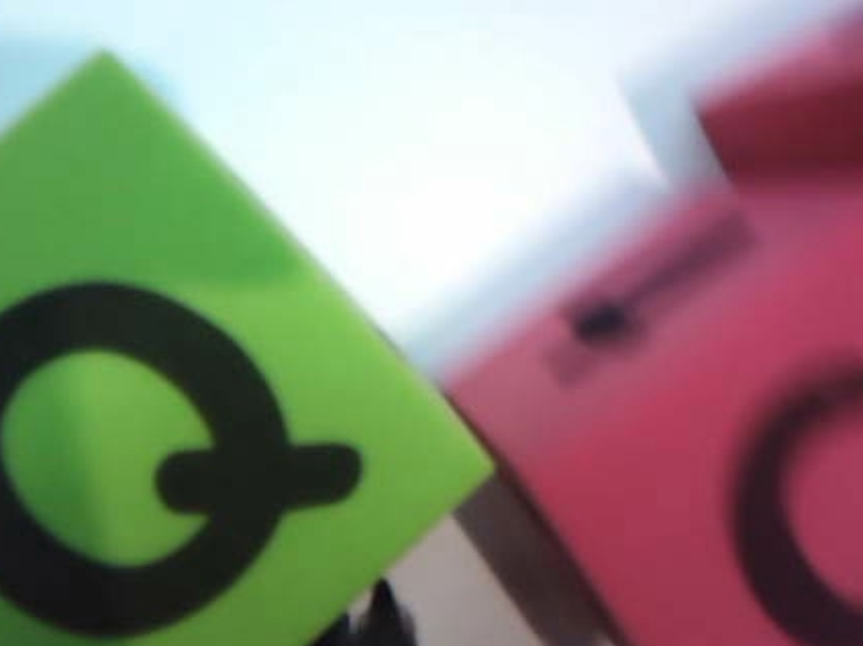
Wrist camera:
**Question:** With the gripper camera fixed, should the lime green block seen at 105,447 be shifted right or left to centre it horizontally?
1. left
2. right
**Answer:** 2. right

**Question:** The lime green block seen at 105,447 is where the pink-red block seen at 766,424 has to end up. Which way does it move, left or right?
1. right
2. left
**Answer:** 2. left

